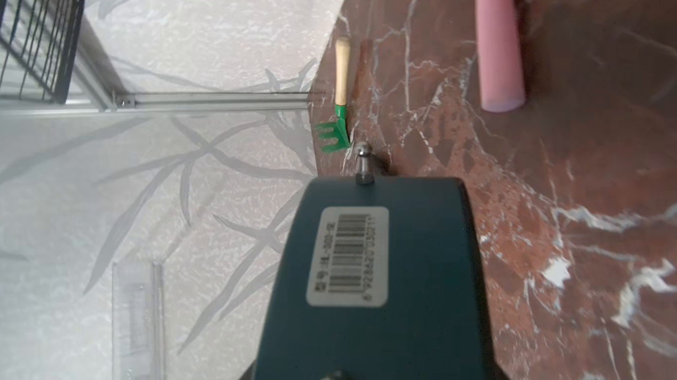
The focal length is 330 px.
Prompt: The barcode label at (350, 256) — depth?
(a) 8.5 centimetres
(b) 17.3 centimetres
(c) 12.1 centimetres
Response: (a)

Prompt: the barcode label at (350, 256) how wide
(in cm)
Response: 1.9 centimetres

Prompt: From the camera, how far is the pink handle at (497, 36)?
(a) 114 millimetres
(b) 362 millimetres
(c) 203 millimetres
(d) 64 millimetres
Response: (c)

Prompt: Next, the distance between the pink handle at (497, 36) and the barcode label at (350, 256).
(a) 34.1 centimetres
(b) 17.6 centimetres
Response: (b)

